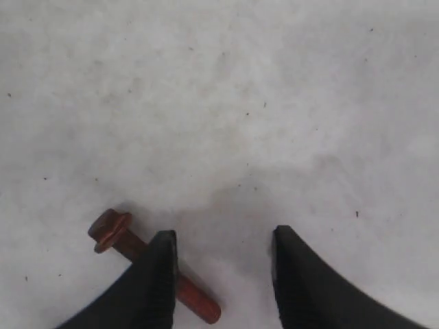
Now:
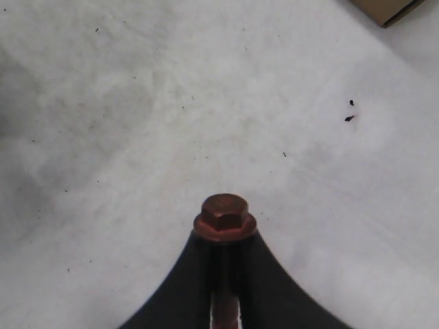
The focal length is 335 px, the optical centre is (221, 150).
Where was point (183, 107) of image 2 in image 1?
[250, 116]
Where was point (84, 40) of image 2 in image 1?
out of view
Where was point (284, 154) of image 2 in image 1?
[356, 213]
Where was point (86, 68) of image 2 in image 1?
[123, 10]
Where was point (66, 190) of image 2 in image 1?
[49, 179]
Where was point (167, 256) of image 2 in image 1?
hidden
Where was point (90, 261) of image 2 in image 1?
[62, 275]
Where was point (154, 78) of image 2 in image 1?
[223, 61]
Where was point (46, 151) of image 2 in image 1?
[29, 116]
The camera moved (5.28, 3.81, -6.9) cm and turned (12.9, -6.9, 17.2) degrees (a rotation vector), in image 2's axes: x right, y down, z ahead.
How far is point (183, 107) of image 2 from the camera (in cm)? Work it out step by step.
Same point in image 1: (250, 116)
Lens distortion: small
Without the rotation = (250, 116) rotated by (-12.9, 6.9, -17.2) degrees = (291, 177)
Shift in x = 291 - 183 = 108 px
Pixels from centre = 291 - 221 = 70 px
Depth = (focal length * move right - pixels from centre * move ahead) / shift = (335 * 5.28 - 70 * (-6.9)) / 108 = (1768.8 - (-483)) / 108 = 2251.8 / 108 = 20.9 cm
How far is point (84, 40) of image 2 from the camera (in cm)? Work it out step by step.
Same point in image 1: out of view, so can't triangulate
Depth: about 20.8 cm
